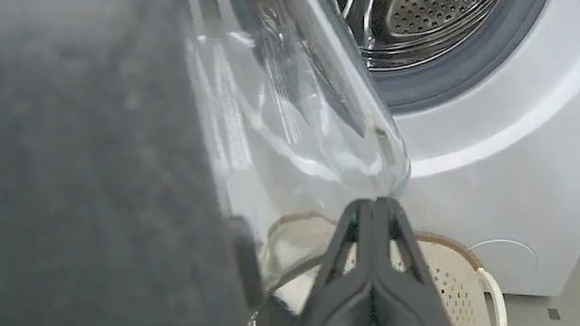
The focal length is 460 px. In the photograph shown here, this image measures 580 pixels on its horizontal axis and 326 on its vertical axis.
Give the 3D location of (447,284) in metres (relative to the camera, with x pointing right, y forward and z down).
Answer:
(0.196, 0.555, 0.156)

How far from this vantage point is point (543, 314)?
0.622 meters

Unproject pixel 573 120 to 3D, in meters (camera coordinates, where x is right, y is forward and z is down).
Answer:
(0.296, 0.441, -0.047)

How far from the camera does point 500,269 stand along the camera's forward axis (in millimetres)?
594

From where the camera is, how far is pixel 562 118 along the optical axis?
443 mm

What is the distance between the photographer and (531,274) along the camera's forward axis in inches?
23.28

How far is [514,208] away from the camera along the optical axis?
1.726 ft

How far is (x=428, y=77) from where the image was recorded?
484mm

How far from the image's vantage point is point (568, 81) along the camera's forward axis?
1.418 ft

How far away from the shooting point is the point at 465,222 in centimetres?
55.4

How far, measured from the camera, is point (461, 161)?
1.658 feet
